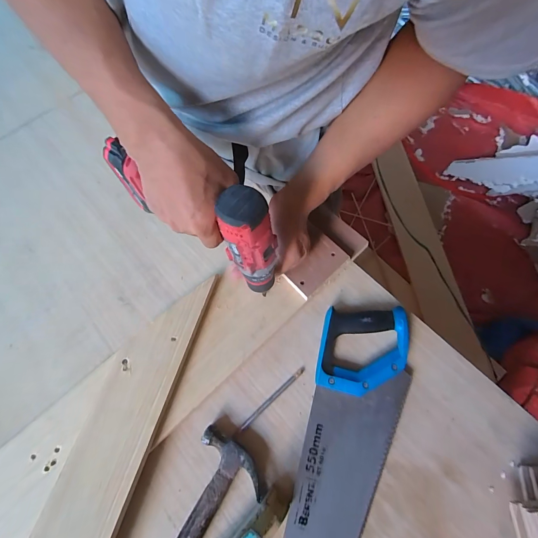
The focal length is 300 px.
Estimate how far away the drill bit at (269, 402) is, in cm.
45.6
